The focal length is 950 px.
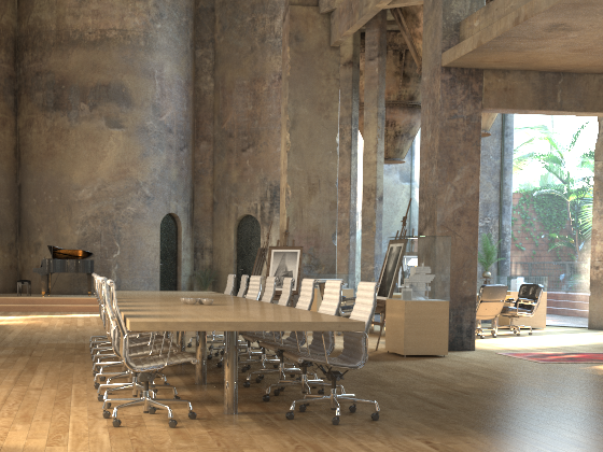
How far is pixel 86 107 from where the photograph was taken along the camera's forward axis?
83.3 feet

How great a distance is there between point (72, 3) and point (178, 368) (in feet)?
57.9

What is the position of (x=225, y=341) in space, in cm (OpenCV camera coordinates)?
(-57, 88, 712)

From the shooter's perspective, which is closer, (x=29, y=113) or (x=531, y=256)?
(x=29, y=113)

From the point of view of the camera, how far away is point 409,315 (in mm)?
12064

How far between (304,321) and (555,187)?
104 ft

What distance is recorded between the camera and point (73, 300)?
75.2 feet

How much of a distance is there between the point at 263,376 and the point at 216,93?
19.4 metres

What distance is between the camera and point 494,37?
38.2 ft

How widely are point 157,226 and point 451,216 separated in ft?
46.2

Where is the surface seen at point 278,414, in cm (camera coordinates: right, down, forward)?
(-17, 144, 711)

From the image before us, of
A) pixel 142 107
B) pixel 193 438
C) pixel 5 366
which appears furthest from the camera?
pixel 142 107

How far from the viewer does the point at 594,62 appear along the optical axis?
13.1m

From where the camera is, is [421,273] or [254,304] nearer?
[254,304]

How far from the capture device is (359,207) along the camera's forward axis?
89.8 feet

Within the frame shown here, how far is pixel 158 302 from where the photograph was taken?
925 centimetres

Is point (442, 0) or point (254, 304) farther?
point (442, 0)

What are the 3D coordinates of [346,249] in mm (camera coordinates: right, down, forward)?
(978, 531, 21127)

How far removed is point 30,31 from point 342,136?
10145 mm

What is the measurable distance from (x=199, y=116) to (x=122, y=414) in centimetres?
2160

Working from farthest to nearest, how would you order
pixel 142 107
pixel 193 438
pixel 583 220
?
pixel 583 220
pixel 142 107
pixel 193 438

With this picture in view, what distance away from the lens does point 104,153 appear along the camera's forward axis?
25373 mm

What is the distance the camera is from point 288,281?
972 cm
